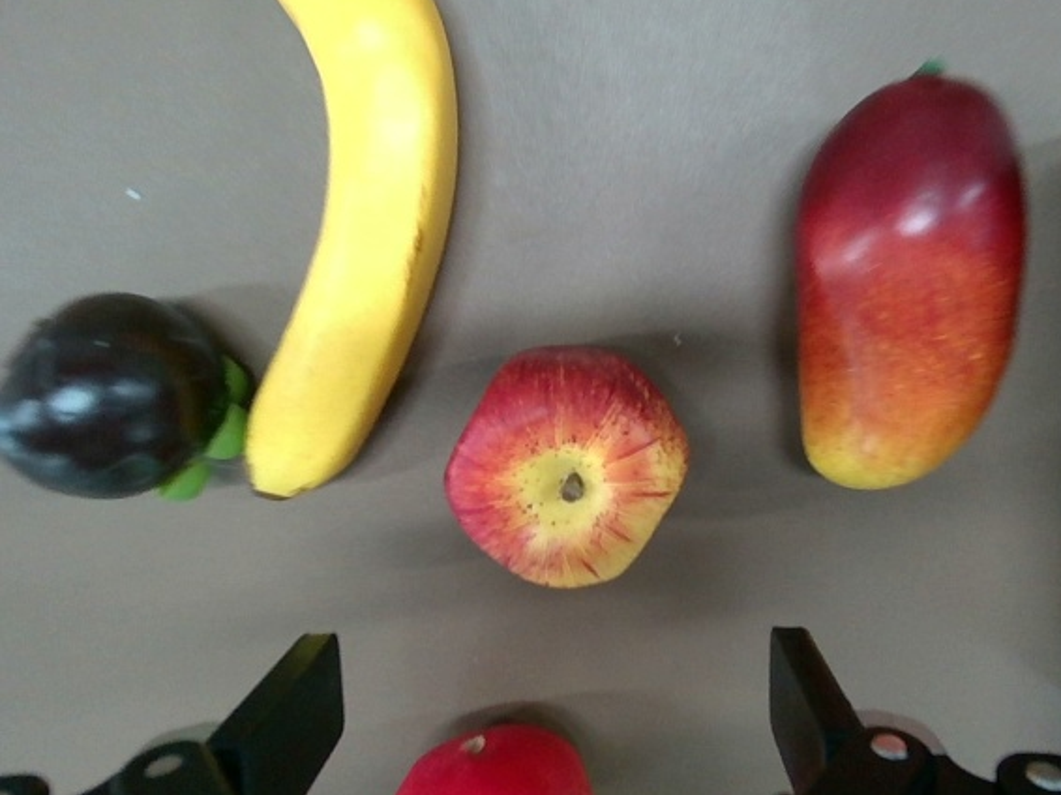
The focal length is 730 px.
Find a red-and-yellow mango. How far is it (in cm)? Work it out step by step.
Position in the image: (910, 280)
Edge pixels: (911, 75), (911, 480)
Size in the image = 480 − 75 = 405 px
Physical size ≈ 11.5 cm
Depth = focal length × physical size ÷ size in the image = 730 × 11.5 ÷ 405 = 20.7 cm
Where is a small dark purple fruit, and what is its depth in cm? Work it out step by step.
Position in the image: (113, 394)
Edge pixels: (125, 295), (125, 497)
Size in the image = 497 − 295 = 202 px
Physical size ≈ 6.1 cm
Depth = focal length × physical size ÷ size in the image = 730 × 6.1 ÷ 202 = 22.0 cm
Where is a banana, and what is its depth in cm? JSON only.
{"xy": [357, 194], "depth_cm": 20.2}
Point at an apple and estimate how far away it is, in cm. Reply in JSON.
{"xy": [565, 492], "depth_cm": 19.9}
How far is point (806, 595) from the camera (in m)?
0.269
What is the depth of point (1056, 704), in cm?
27.9
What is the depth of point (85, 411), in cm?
19.9
